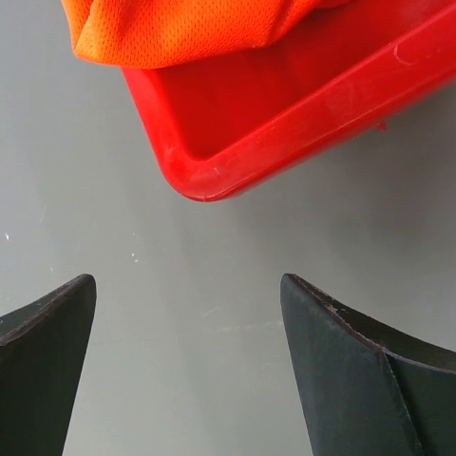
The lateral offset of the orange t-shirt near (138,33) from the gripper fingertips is 1.4 centimeters left.
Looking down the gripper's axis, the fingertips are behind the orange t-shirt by 3.8 centimeters.
